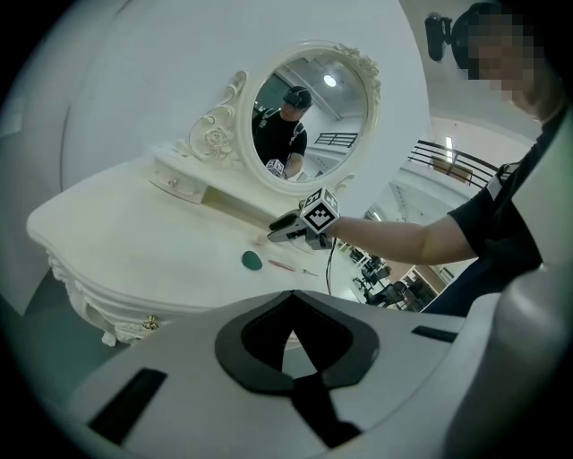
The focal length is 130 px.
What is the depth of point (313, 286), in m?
0.418
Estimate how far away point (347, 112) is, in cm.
373.0
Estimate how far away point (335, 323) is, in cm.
6.4
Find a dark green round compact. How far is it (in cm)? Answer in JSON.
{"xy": [249, 258], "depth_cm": 33.2}
